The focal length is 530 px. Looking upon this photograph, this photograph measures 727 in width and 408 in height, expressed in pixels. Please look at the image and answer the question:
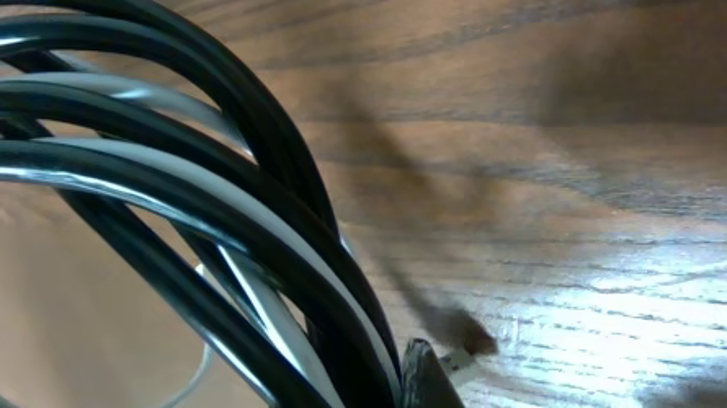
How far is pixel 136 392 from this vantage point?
1.058 ft

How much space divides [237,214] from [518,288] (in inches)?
3.78

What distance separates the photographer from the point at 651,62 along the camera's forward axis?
115mm

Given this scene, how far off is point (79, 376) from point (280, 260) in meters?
0.384

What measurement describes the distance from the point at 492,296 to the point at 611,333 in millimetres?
32

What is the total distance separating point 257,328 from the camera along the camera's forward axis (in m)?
0.075

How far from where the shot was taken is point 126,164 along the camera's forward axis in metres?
0.070

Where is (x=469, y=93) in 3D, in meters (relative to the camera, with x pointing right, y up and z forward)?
(0.028, 0.029, 0.143)

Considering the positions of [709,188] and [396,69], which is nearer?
[709,188]

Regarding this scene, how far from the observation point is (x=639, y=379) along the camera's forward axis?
130 millimetres

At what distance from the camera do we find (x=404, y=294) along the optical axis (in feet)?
0.561

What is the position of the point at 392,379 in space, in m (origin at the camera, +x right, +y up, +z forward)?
(0.005, -0.027, 0.082)

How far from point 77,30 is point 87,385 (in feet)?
1.184

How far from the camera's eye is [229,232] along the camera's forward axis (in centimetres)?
7.3

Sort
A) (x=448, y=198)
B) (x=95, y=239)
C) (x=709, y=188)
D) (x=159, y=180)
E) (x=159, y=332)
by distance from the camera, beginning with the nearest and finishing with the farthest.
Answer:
1. (x=159, y=180)
2. (x=709, y=188)
3. (x=448, y=198)
4. (x=159, y=332)
5. (x=95, y=239)

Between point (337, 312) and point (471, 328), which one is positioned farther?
point (471, 328)

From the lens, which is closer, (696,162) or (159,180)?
(159,180)

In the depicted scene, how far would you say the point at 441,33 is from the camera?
144 mm

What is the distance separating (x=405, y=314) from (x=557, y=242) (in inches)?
2.26

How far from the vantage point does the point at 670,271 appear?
0.396 feet

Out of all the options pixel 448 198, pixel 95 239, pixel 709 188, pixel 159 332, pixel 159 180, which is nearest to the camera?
pixel 159 180

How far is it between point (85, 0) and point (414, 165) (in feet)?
0.313

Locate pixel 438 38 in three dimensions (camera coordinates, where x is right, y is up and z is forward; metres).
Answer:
(0.020, 0.045, 0.145)
